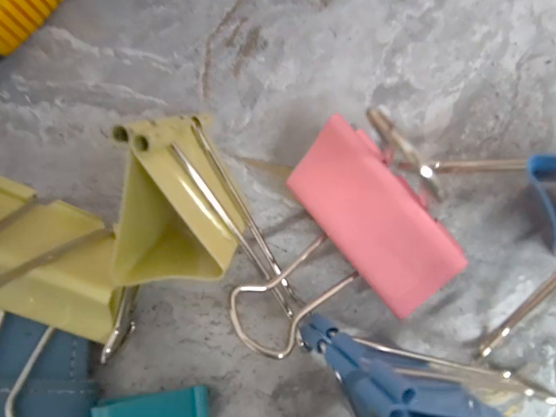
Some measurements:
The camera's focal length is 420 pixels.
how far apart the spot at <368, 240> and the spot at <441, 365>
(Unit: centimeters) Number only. 4.8
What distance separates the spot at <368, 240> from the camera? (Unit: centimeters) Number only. 10.9
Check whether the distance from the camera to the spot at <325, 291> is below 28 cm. Yes
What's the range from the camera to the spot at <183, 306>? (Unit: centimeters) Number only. 13.6
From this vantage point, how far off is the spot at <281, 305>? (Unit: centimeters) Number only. 13.2
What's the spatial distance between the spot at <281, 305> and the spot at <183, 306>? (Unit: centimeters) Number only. 3.1
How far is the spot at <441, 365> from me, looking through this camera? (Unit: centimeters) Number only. 12.1
